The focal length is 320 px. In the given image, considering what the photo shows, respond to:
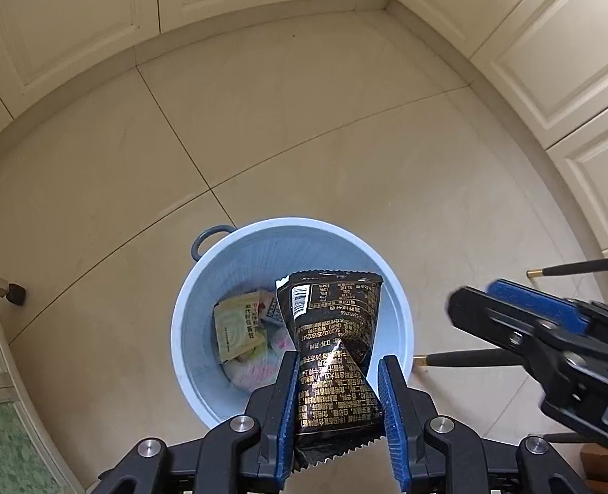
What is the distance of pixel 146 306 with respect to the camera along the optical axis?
0.618 m

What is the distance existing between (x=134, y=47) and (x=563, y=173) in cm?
142.9

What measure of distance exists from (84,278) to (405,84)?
41.25 inches

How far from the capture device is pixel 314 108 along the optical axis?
84.3cm

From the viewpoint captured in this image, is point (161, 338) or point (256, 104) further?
point (256, 104)

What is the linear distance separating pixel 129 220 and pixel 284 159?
1.235ft

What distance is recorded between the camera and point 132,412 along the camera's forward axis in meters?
0.544

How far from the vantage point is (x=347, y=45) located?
0.974m

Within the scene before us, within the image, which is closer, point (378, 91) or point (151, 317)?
point (151, 317)

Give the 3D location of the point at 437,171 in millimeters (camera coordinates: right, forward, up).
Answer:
(360, 853, 217)

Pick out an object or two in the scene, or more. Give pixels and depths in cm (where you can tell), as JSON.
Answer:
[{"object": "black wrapper", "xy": [333, 360], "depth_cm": 10.8}, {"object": "blue bin", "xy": [392, 293]}]

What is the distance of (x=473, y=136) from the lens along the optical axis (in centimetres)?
94.8

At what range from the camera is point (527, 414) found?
0.700 m

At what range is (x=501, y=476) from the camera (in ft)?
0.173

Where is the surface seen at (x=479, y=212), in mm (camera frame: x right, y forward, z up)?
(488, 842, 109)

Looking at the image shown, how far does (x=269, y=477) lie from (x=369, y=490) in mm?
742

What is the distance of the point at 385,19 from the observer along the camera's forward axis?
1.096 metres

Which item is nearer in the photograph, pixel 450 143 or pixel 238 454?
pixel 238 454
